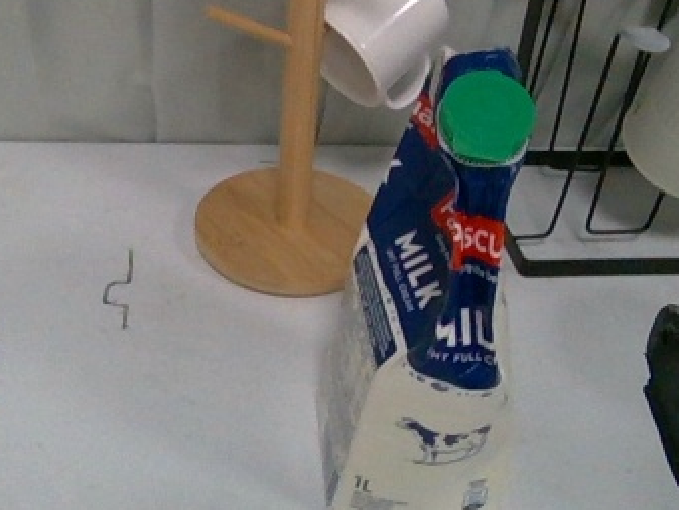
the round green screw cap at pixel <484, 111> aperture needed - 1.2 in
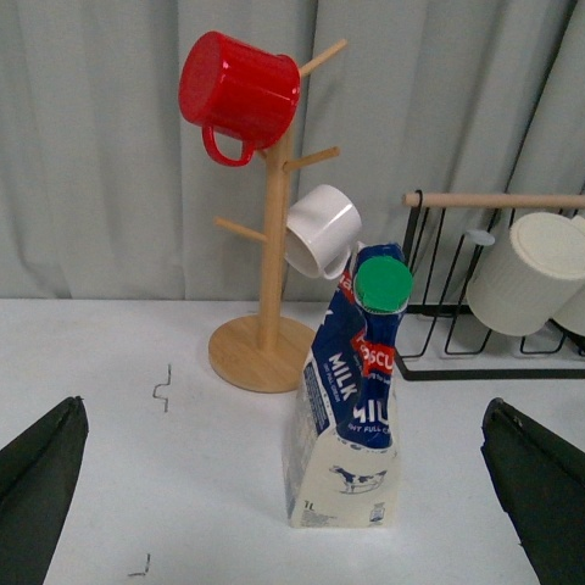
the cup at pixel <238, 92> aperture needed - 3.6 in
